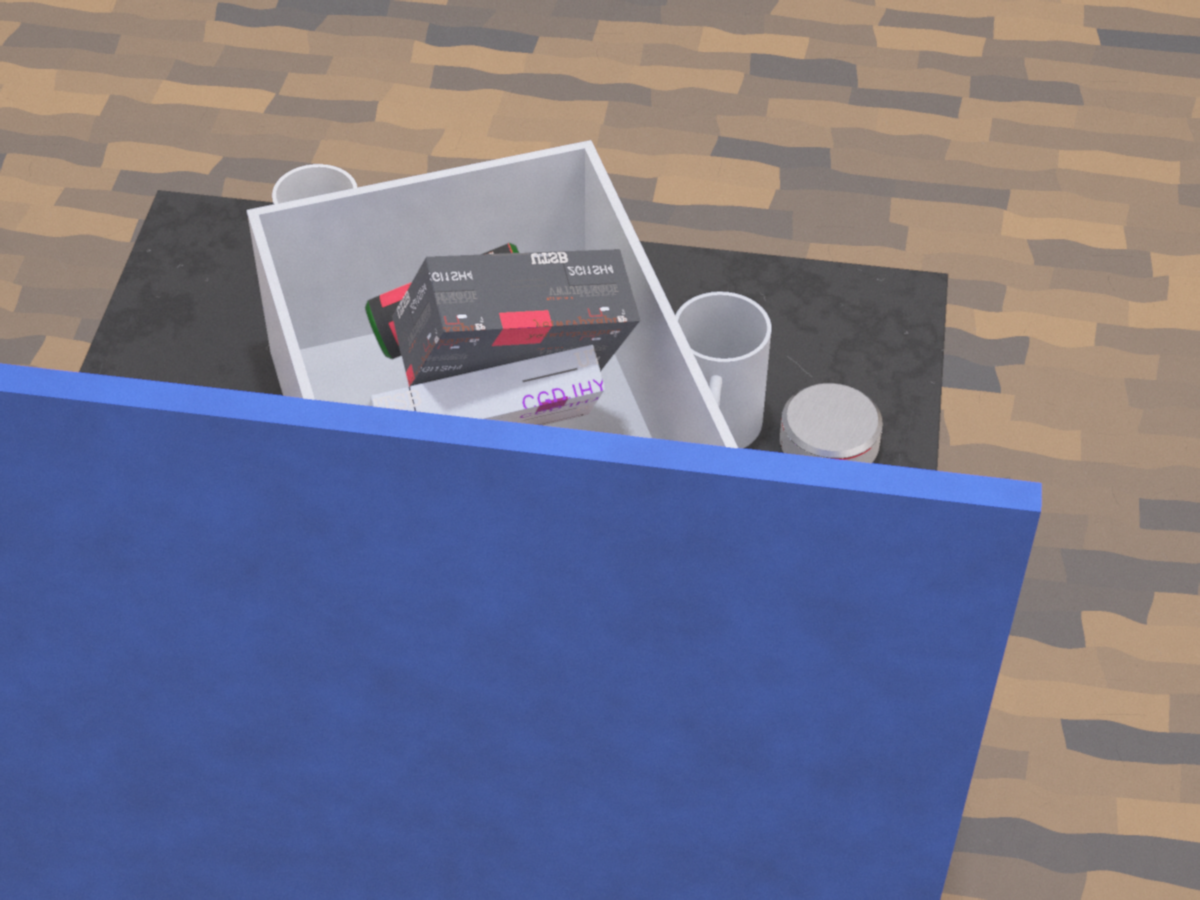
**Question:** Calculate the distance from the surface at (534, 408) to the can near (831, 424).
**Answer:** Estimated: 0.9 ft.

**Question:** Calculate the distance from the box near (511, 391) to the mug near (728, 338).
**Answer:** Estimated: 0.8 ft.

**Question:** Calculate the distance from the surface at (466, 271) to the surface at (577, 248).
**Answer:** Estimated: 1.0 ft.

**Question:** Calculate the distance from the surface at (1188, 157) to the surface at (397, 170).
**Answer:** Estimated: 3.8 ft.

**Question:** Calculate the distance from the surface at (266, 186) to the surface at (255, 43).
**Answer:** Estimated: 1.1 ft.

